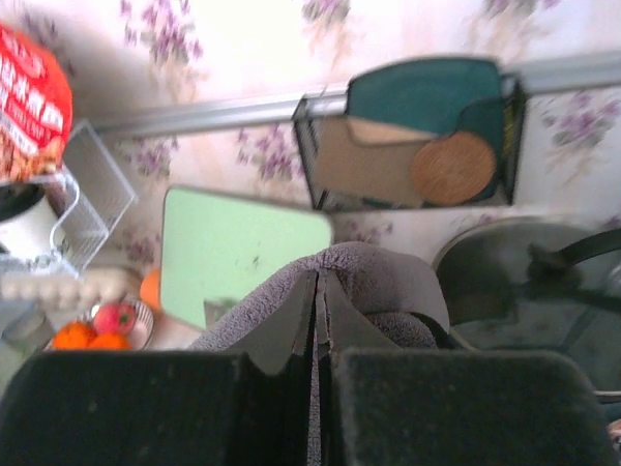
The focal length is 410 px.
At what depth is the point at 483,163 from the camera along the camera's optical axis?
485 millimetres

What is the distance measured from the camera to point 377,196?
0.540 metres

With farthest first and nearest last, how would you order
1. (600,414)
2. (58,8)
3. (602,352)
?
1. (58,8)
2. (602,352)
3. (600,414)

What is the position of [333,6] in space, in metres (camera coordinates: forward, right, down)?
(0.515, 0.030, -0.289)

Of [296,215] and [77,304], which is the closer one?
[296,215]

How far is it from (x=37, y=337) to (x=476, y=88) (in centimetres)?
81.4

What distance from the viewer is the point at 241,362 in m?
0.034

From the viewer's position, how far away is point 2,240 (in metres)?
0.557

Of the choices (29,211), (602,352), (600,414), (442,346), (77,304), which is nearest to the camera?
(600,414)

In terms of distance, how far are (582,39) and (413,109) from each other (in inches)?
8.85

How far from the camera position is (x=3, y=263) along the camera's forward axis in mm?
620

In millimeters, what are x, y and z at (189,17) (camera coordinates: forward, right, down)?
(556, -165, -296)

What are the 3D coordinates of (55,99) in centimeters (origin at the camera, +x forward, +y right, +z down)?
(51.0, -32.0, -16.7)

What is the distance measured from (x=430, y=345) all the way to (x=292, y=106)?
463 mm

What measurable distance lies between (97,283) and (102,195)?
19.9cm

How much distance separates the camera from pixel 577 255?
47.5 cm

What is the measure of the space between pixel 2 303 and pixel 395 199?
81.9 cm

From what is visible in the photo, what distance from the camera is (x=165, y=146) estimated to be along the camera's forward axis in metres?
0.677

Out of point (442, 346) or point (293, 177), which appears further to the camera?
point (293, 177)

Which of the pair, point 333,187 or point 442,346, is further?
point 333,187

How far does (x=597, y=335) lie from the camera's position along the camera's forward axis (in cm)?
49.0

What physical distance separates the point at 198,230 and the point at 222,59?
0.875ft

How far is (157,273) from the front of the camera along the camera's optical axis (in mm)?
772
